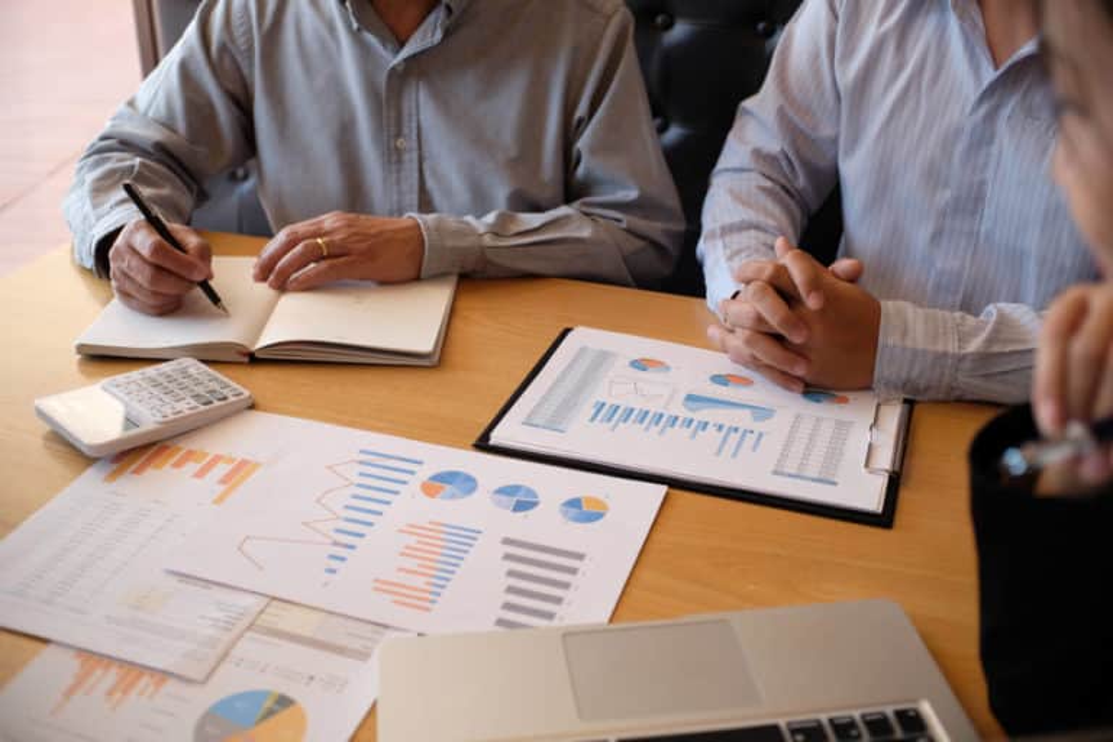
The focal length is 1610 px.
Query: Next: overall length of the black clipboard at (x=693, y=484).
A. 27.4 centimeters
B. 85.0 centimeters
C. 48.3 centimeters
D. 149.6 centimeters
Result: A
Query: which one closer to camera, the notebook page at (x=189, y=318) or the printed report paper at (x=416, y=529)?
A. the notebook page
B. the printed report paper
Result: B
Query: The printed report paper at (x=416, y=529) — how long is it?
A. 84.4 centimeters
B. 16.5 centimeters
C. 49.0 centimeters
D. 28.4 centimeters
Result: D
